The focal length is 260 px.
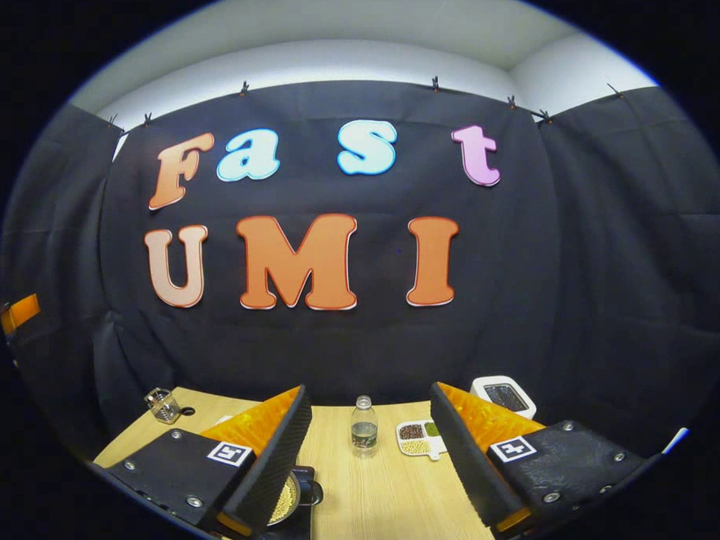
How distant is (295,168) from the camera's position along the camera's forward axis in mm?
695

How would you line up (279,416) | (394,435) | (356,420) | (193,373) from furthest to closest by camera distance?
(193,373) > (394,435) > (356,420) > (279,416)

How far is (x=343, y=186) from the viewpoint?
707mm

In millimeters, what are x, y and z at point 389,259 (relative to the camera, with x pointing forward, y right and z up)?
(741, 87, 36)

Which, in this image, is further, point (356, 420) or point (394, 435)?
point (394, 435)

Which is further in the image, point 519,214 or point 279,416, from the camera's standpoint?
point 519,214

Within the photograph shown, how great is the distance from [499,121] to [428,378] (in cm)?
117.7

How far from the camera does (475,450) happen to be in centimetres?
6.6

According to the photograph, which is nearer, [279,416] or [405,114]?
[279,416]

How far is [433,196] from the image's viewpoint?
2.446 feet

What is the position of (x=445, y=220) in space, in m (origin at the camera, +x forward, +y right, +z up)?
(0.752, 0.269, 0.178)

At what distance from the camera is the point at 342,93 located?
2.295 ft

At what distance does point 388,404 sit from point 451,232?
69.2 cm

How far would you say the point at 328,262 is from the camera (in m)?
0.708

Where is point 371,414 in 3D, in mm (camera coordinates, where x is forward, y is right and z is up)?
(432, 21, -328)

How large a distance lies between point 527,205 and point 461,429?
37.83 inches

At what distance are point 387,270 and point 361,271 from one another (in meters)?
0.075

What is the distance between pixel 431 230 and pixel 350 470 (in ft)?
2.547

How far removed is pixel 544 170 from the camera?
0.764m

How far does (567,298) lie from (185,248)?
135.5 cm

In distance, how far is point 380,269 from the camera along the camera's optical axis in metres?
0.739

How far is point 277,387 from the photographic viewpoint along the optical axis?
0.712 meters

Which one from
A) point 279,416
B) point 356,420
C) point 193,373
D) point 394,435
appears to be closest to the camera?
point 279,416
